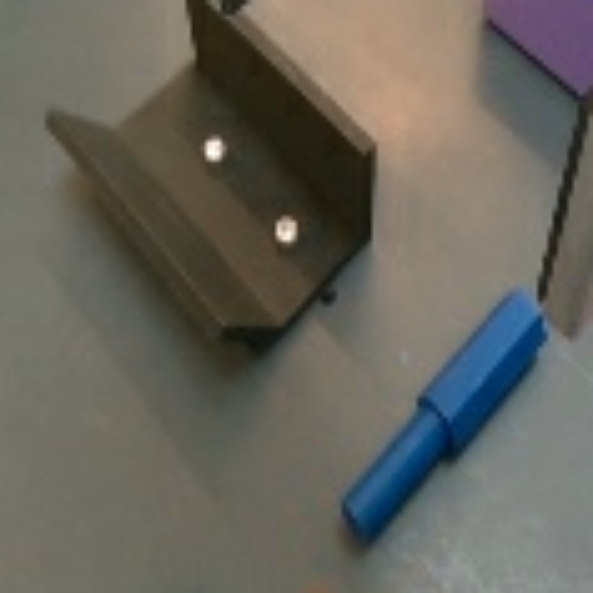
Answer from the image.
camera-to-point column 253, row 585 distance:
11.7 in
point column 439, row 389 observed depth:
11.9 in
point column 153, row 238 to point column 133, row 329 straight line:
1.6 in
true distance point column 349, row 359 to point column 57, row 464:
4.8 in
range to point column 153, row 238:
12.6 in
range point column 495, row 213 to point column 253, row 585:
6.6 in
